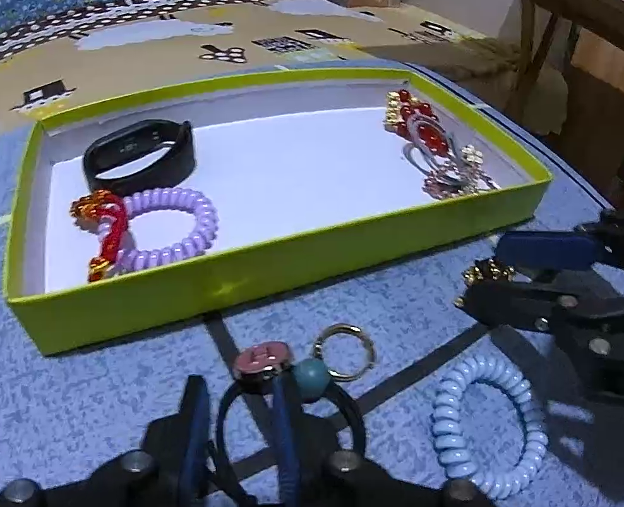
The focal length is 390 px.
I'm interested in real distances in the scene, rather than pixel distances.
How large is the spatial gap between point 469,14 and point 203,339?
4.517ft

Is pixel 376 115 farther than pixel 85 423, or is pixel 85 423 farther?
pixel 376 115

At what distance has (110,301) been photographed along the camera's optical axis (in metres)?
0.111

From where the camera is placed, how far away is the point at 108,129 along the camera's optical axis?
0.208 m

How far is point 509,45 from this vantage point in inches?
34.71

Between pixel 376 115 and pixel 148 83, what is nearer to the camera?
pixel 376 115

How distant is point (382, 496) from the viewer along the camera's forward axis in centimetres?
6.4

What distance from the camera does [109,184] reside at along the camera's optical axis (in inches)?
6.54

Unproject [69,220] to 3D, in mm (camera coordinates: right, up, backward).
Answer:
(-119, 18, -166)

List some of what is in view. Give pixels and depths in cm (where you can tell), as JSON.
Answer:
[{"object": "black band", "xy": [140, 155]}, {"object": "light blue coil tie", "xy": [489, 432]}, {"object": "wooden chair", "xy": [577, 29]}, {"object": "purple coil tie", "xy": [174, 232]}, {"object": "green tray", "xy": [273, 265], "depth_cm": 13.5}]

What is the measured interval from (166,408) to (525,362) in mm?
144

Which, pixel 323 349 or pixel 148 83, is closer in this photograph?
pixel 323 349

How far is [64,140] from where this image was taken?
0.195 meters

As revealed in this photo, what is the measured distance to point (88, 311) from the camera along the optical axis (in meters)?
0.110

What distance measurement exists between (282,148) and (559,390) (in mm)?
196

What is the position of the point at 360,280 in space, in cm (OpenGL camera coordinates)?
(2.1, -1.1, -16.1)

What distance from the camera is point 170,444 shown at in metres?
0.077

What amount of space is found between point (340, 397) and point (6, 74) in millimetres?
835
